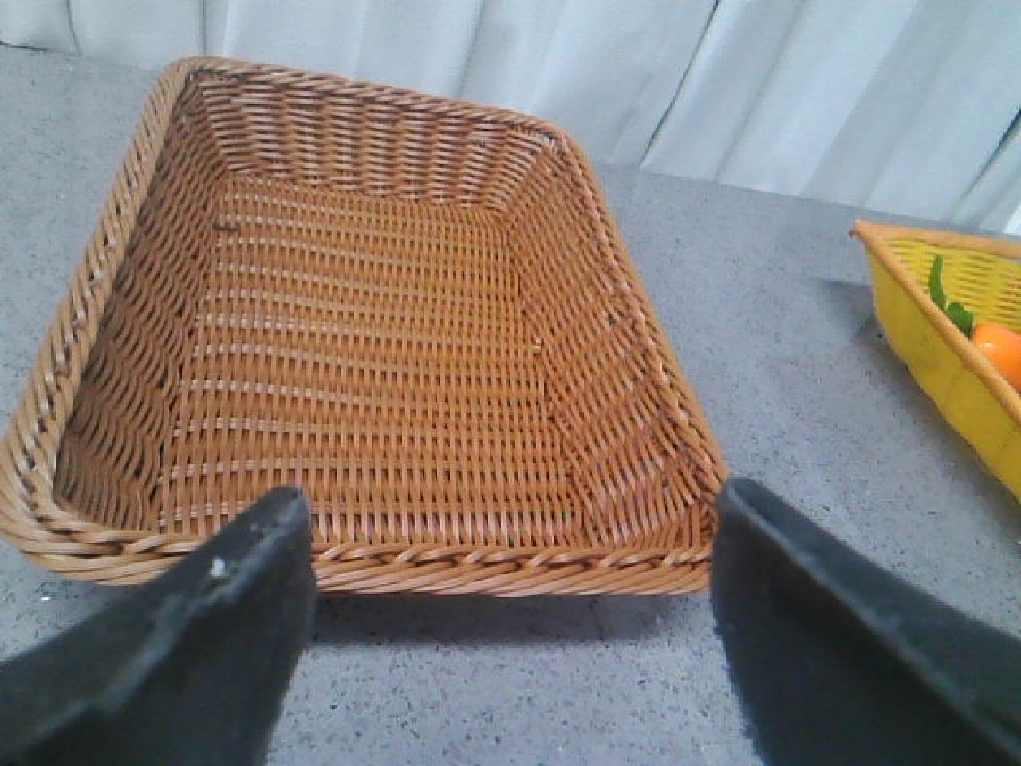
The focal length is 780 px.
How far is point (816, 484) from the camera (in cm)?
42.0
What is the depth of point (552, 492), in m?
0.35
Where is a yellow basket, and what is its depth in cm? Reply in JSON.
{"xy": [959, 379], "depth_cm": 44.7}
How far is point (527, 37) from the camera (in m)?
0.57
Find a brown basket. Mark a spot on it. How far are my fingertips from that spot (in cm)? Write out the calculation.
Where the fingertips would meet: at (508, 574), depth ≈ 11.6 cm
Brown basket: at (362, 294), depth ≈ 41.1 cm
Forward = object depth − fingertip depth = 41.1 − 11.6 = 29.5 cm
Right of the fingertips ≈ -7.7 cm
Down from the fingertips ≈ -6.3 cm
Straight-line distance = √(forward² + right² + down²) = √(29.5² + (-7.7)² + (-6.3)²) = 31.1 cm
